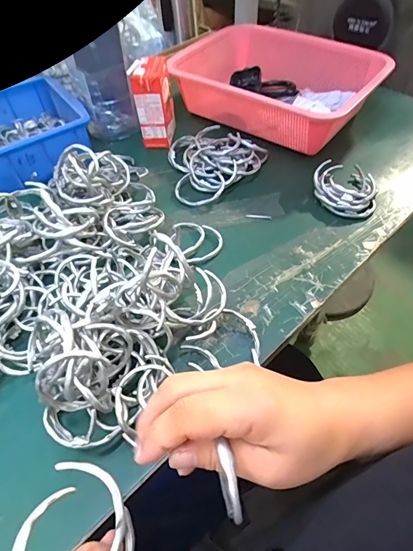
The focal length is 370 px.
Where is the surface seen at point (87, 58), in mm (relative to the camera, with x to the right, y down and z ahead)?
(-172, -313, 538)

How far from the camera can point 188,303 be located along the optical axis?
393 millimetres

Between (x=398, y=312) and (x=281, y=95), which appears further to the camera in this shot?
(x=398, y=312)

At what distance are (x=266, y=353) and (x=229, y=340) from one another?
0.123 ft

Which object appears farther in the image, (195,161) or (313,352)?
(313,352)

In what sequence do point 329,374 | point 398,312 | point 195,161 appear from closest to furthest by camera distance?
point 195,161 → point 329,374 → point 398,312

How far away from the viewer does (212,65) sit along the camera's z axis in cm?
67.0

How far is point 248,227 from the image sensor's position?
1.507 feet

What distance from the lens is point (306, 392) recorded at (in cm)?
21.9

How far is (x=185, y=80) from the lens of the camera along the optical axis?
1.863 ft

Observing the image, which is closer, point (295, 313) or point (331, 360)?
point (295, 313)

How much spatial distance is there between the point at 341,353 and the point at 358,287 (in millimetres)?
228

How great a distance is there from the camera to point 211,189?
48.9 centimetres

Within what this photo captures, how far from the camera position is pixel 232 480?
0.190 m

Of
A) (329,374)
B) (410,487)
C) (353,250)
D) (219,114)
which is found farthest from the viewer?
(329,374)

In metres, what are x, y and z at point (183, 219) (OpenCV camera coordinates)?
(-0.029, -0.071, 0.473)

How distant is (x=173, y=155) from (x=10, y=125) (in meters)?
0.275

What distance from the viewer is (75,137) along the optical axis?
50.4cm

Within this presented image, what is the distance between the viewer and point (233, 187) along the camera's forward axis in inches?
19.91

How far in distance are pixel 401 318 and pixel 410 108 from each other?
30.46 inches

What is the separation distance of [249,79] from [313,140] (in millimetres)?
183

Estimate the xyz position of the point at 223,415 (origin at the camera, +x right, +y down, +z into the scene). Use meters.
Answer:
(0.009, 0.071, 0.189)

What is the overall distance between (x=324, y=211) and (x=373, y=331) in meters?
0.819
